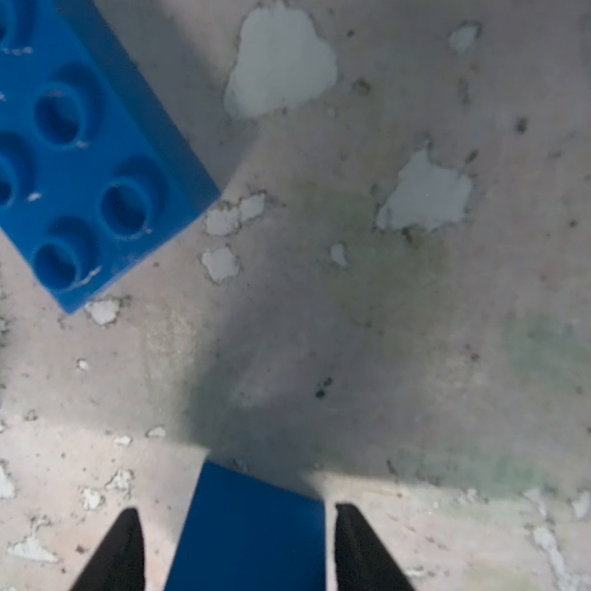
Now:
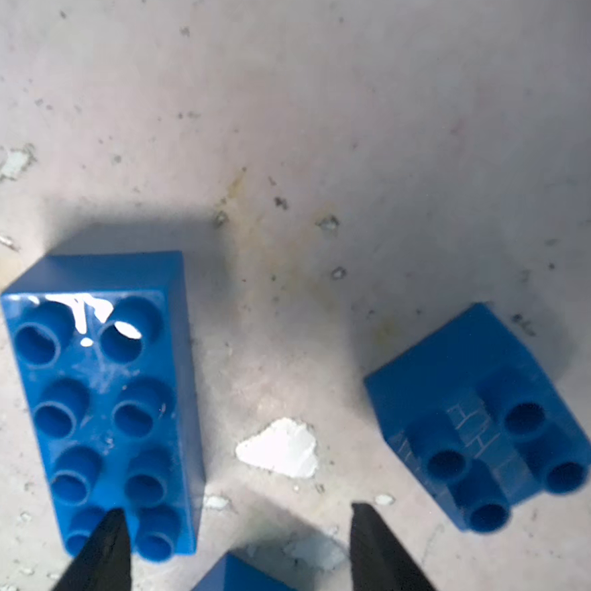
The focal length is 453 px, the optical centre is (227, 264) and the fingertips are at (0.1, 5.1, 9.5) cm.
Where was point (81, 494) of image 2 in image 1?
[13, 188]
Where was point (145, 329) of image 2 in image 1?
out of view
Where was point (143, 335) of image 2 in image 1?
out of view
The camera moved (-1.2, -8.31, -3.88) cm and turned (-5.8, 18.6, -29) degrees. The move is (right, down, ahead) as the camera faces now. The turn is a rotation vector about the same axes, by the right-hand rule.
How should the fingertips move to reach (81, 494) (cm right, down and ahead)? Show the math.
In image 1: (13, 188)
Lens distortion: small
Without the rotation = (13, 188) rotated by (5.8, -18.6, 29) degrees = (-112, -46)
Shift in y = -46 - 494 = -540 px
Pixels from centre = -46 - 264 = -310 px
Depth = (focal length × move down - pixels from centre × move ahead) / shift = (453 × (-8.31) - (-310) × (-3.88)) / (-540) = (-3764.43 - 1202.8) / (-540) = -4967.23 / (-540) = 9.2 cm
Right of the camera ≈ -3.0 cm
Down from the camera ≈ 4.4 cm
Offset = (right, down, depth) - fingertips = (-3.0, 4.4, 9.2) - (0.1, 5.1, 9.5) = (-3.1, -0.7, -0.3) cm
Is that point where the fingertips would close? maybe
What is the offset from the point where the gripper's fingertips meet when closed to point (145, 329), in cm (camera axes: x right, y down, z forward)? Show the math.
In image 1: out of view, so can't triangulate
Depth ≈ 8.3 cm
Right of the camera = (x - centre x) × depth / focal length = (145 - 227) × 8.3 / 453 = -1.5 cm
Down from the camera = (y - centre y) × depth / focal length = (329 - 264) × 8.3 / 453 = 1.2 cm
Offset = (right, down, depth) - fingertips = (-1.5, 1.2, 8.3) - (0.1, 5.1, 9.5) = (-1.6, -3.9, -1.2) cm
Is that point where the fingertips would close? no
